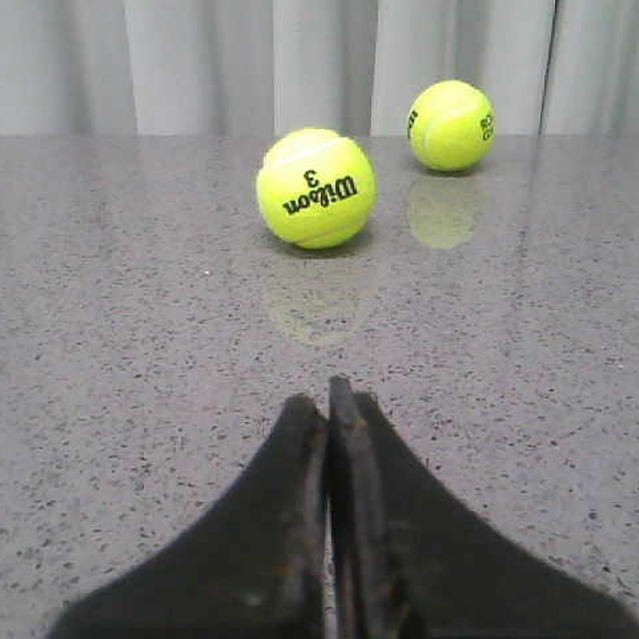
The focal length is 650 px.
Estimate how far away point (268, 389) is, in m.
0.260
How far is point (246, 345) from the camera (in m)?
0.291
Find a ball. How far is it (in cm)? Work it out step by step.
Location: (316, 188)
Edges: (256, 188), (376, 188)
Span in the image = 376 - 256 = 120 px
Actual span ~ 6.7 cm
Depth = focal length * actual span / span in the image = 650 * 6.7 / 120 = 36.3 cm
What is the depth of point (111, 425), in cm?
24.1
